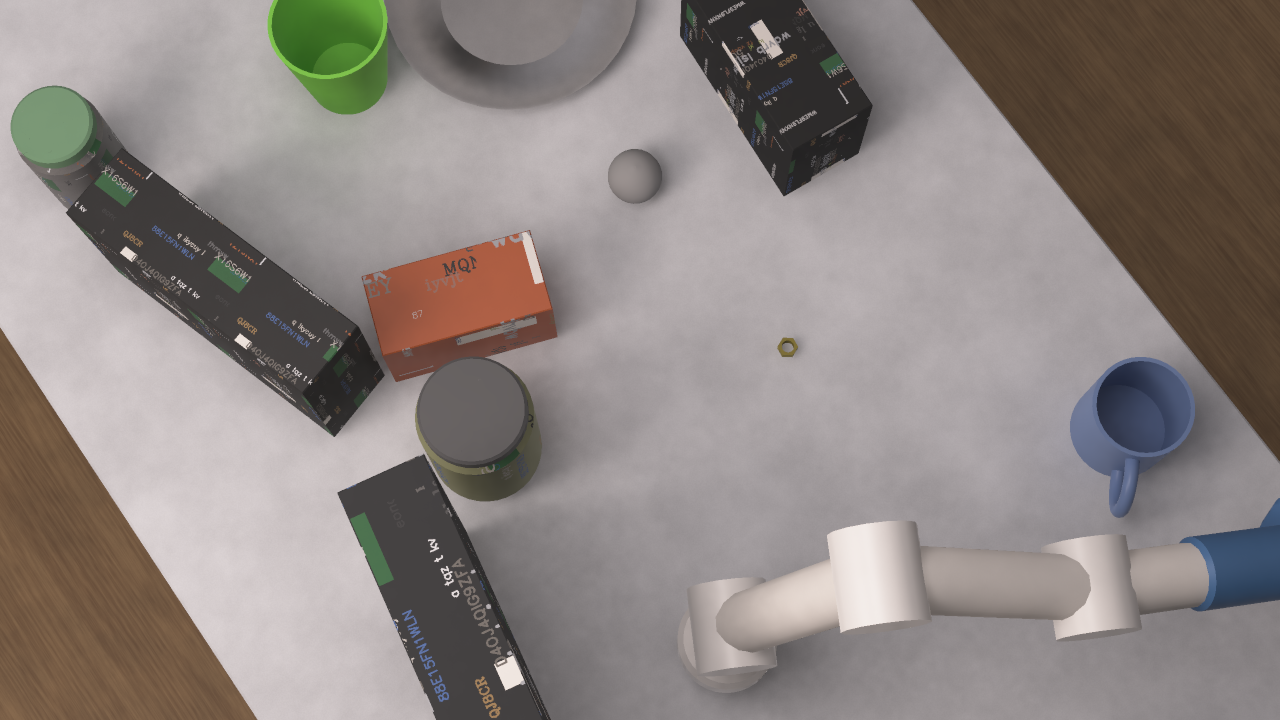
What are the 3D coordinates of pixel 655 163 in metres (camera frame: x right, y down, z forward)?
(0.011, -0.143, 1.498)

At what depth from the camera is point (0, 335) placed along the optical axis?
2367 millimetres

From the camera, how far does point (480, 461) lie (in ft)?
4.42

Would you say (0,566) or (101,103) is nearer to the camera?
(101,103)

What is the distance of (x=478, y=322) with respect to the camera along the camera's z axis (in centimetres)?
142.0

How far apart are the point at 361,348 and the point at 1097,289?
0.54m

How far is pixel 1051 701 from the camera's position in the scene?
1437 mm

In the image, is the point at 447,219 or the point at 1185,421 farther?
the point at 447,219

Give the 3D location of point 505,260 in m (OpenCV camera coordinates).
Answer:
(-0.093, -0.069, 1.431)

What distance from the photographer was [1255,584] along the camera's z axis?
4.154 feet

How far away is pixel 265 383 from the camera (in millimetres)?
1483

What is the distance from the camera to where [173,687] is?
7.452 ft

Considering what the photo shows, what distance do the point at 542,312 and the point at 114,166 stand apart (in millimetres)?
304

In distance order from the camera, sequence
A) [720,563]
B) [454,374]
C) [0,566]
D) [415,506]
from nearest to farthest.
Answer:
[415,506] → [454,374] → [720,563] → [0,566]

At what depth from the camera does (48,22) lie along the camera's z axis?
1.56 m

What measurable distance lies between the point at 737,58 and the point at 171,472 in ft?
1.64

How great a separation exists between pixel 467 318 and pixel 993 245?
394 mm
